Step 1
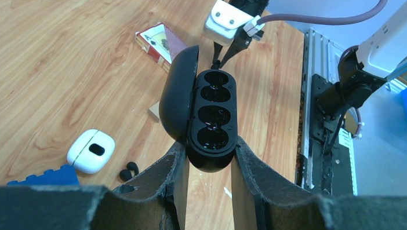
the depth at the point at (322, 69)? Approx. 65.7 cm
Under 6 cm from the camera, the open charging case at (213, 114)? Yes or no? No
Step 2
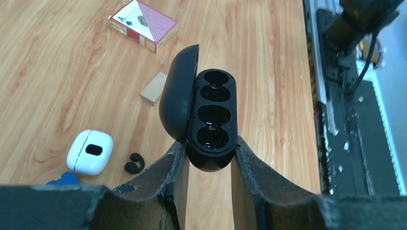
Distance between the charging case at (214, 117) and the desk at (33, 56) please Approx. 35.9 cm
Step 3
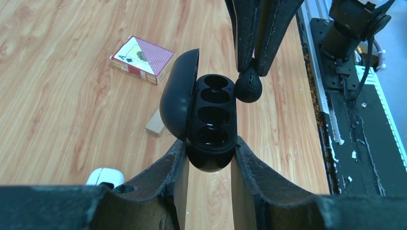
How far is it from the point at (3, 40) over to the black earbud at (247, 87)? Approx. 51.8 cm
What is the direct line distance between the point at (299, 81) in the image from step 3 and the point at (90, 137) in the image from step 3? Approx. 37.1 cm
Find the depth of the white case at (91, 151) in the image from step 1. Approx. 30.9 cm
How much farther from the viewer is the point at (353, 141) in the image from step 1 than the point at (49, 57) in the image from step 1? Approx. 18.2 cm
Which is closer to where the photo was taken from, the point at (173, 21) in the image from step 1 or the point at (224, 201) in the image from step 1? The point at (224, 201) in the image from step 1
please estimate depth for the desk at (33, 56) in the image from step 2 Approx. 37.0 cm
